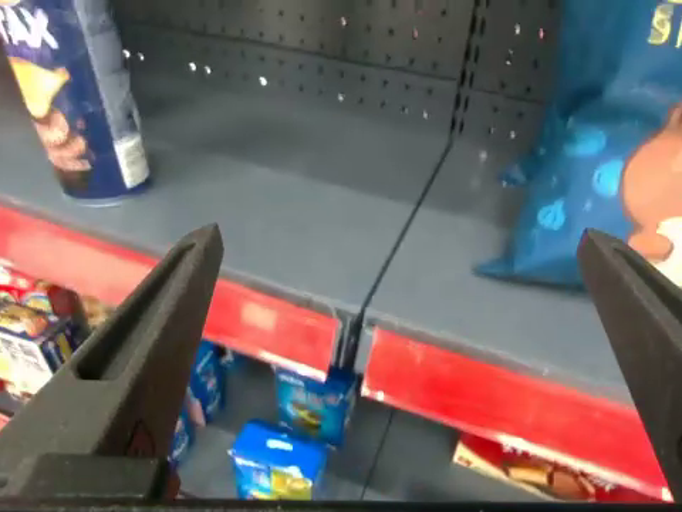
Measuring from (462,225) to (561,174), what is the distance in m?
0.094

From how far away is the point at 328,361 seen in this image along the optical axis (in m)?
0.289

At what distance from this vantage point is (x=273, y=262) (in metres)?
0.317

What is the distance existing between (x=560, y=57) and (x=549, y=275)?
15.7 cm

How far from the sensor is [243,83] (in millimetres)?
552

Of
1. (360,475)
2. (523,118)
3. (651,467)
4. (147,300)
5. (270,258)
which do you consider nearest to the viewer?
(147,300)

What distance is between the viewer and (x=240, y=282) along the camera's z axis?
309mm

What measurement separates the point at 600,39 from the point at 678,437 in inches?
11.05

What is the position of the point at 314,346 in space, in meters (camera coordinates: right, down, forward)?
(-0.016, 0.057, 0.291)

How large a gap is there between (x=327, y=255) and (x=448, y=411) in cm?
13.1

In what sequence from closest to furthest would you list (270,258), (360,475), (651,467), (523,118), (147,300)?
(147,300), (651,467), (270,258), (523,118), (360,475)

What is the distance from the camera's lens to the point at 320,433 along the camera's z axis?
637mm

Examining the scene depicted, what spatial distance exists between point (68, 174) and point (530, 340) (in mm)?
332

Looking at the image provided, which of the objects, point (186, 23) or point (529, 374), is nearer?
point (529, 374)

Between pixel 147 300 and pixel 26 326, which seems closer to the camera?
pixel 147 300

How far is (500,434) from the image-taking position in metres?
0.261

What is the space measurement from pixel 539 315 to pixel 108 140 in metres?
0.316

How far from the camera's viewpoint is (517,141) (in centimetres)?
47.2

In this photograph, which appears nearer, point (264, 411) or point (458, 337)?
point (458, 337)

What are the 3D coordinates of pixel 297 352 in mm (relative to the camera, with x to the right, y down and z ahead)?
(-27, 61, 295)

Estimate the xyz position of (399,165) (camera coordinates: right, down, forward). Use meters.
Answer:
(0.057, -0.086, 0.438)

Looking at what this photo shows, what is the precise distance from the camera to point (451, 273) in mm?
315

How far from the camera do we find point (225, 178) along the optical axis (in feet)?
1.313
